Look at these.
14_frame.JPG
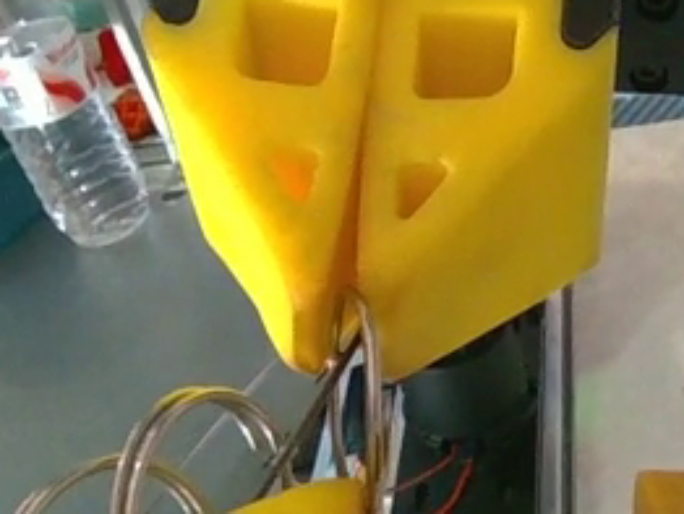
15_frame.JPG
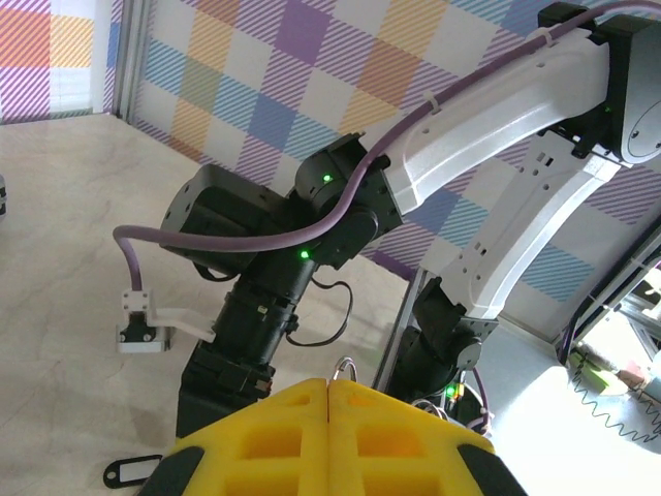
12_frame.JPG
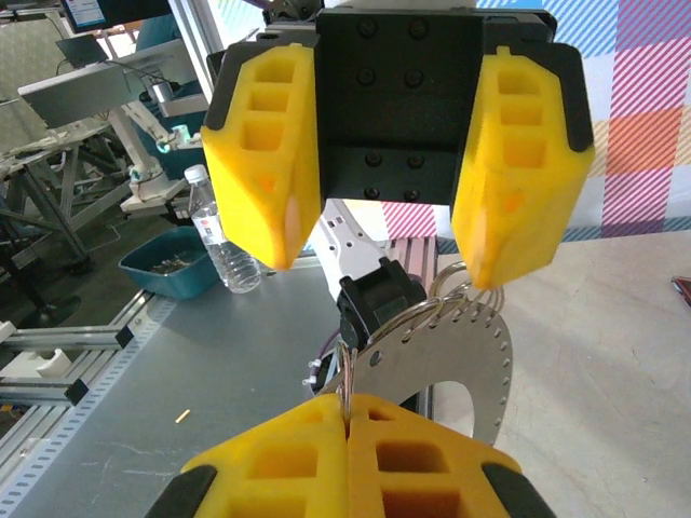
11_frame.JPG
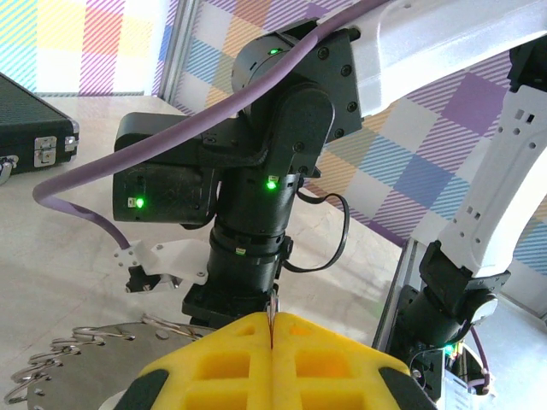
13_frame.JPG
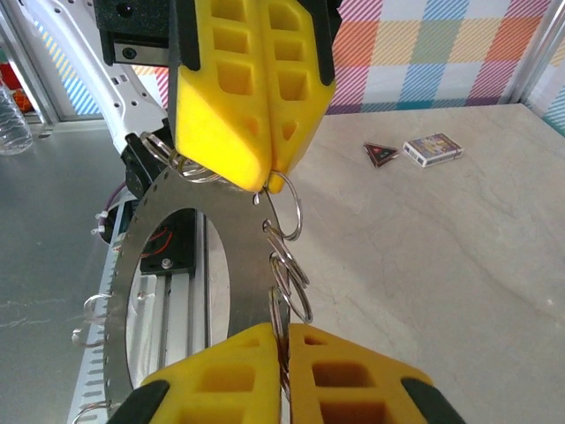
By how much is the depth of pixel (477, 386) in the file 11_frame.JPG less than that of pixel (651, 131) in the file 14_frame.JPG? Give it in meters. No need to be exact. 0.26 metres
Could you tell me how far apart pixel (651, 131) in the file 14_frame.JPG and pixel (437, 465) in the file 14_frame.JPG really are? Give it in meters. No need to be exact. Roughly 0.31 metres
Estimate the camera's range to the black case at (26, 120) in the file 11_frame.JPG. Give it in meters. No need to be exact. Roughly 0.40 metres
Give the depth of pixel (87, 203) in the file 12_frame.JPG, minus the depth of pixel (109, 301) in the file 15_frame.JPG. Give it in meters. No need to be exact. 3.17 metres
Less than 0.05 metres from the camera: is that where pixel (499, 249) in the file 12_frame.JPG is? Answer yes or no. No
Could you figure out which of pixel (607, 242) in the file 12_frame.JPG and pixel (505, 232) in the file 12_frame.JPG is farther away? Pixel (607, 242) in the file 12_frame.JPG
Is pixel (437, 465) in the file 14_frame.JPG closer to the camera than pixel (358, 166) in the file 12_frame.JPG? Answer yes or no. No
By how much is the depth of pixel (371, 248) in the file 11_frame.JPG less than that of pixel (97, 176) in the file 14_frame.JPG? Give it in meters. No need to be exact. 0.10 metres
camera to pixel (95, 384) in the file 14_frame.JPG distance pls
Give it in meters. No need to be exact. Roughly 0.65 metres
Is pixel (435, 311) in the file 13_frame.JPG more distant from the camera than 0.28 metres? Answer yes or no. Yes
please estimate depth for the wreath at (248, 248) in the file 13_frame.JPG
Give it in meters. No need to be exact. Roughly 0.12 metres
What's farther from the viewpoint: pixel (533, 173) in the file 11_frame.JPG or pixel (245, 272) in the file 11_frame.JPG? Pixel (533, 173) in the file 11_frame.JPG
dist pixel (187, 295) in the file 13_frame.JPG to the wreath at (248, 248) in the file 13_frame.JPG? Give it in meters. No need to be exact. Roughly 0.34 metres
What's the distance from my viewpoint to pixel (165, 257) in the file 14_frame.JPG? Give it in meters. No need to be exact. Roughly 0.73 metres
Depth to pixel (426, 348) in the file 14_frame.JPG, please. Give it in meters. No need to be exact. Roughly 0.10 metres
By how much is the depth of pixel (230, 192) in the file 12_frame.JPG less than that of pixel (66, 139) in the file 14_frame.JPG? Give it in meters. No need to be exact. 0.61 metres
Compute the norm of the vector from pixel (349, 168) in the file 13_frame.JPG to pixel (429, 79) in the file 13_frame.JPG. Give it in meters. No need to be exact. Roughly 0.35 metres
